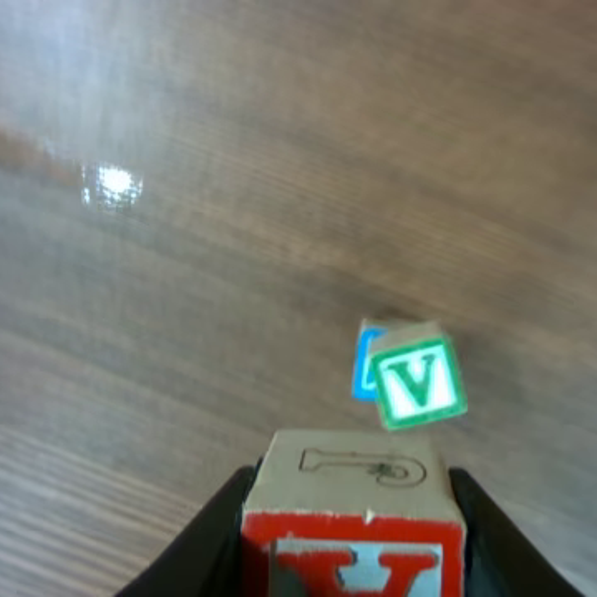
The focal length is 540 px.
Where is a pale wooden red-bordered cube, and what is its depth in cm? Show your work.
Location: (352, 514)
Edges: (244, 513), (460, 513)
Size in the image = 460 - 244 = 216 px
Real size ~ 3.0 cm
Depth = focal length * real size / size in the image = 540 * 3.0 / 216 = 7.5 cm
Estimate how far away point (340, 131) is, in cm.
24.1
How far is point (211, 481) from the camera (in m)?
0.27
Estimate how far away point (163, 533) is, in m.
0.27
